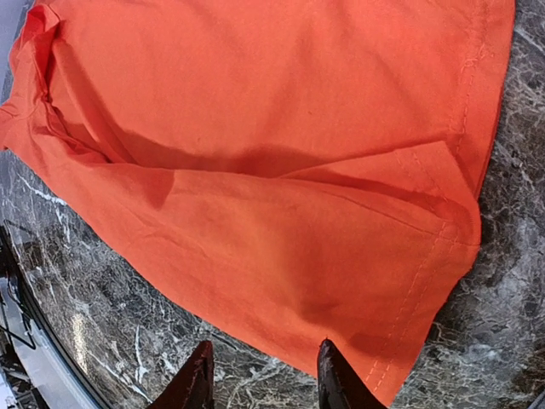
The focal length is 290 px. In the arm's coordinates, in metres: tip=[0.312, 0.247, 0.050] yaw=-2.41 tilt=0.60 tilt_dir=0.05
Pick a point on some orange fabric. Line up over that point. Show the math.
Orange fabric: at (278, 157)
Where the gripper would land: (290, 328)
Gap right in the image ≈ -0.012 m
Gap up in the image ≈ 0.069 m
Image right, in the arm's axes = (cos(yaw), sin(yaw)) = (cos(-2.41), sin(-2.41)) = (-0.744, -0.668)
Image up, in the arm's axes = (-sin(yaw), cos(yaw)) = (0.668, -0.744)
Move = gap right × image right + gap up × image up = -0.012 × (-0.744, -0.668) + 0.069 × (0.668, -0.744) = (0.055, -0.043) m
New position = tip + move = (0.312, 0.247) + (0.055, -0.043) = (0.367, 0.204) m
Distance to move = √(0.055² + (-0.043)²) = 0.070 m
Lined up already (within 0.02 m)? 0.070 ≥ 0.02, so no
